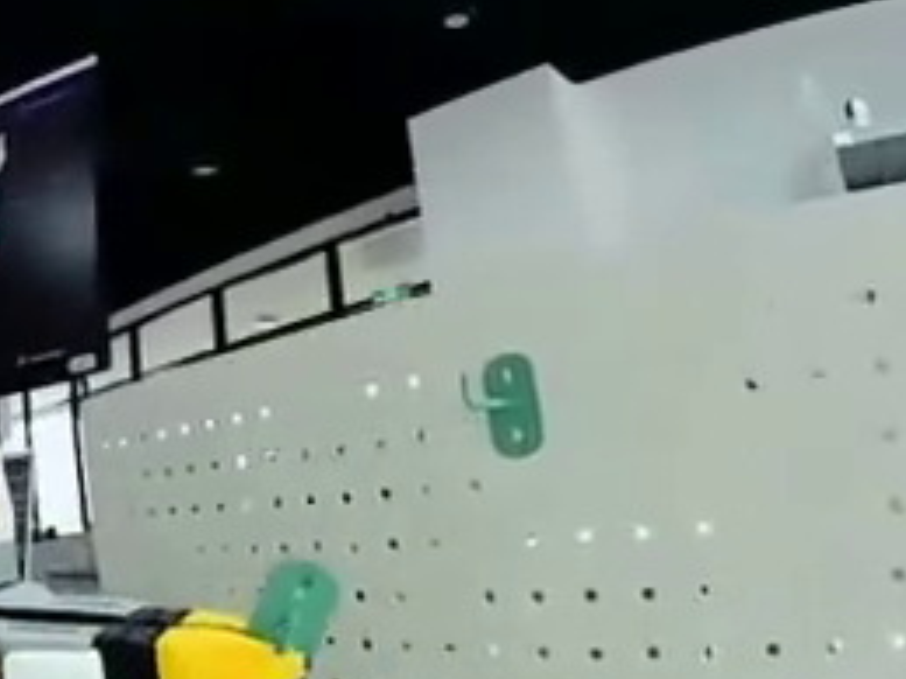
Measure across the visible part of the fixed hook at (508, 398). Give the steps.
Actual size ≈ 4.7 cm
Endpoints: (485, 361), (540, 450)
Apparent size = sqrt((540 - 485)^2 + (450 - 361)^2) = 105 px
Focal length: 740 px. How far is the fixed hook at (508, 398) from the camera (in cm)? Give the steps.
Distance from the camera = focal length * actual size / apparent size = 740 * 4.7 / 105 = 33.1 cm
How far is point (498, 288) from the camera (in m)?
0.324
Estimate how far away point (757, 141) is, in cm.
239.9
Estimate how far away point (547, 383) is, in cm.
31.1
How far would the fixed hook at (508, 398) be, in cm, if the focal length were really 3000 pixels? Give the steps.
Distance from the camera = focal length * actual size / apparent size = 3000 * 4.7 / 105 = 134.3 cm
